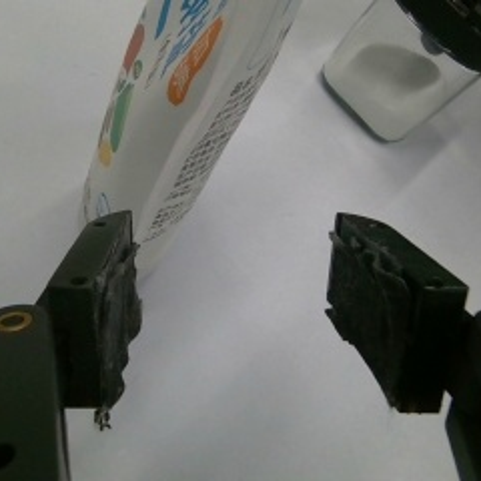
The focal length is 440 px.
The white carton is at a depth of 10.2 centimeters.
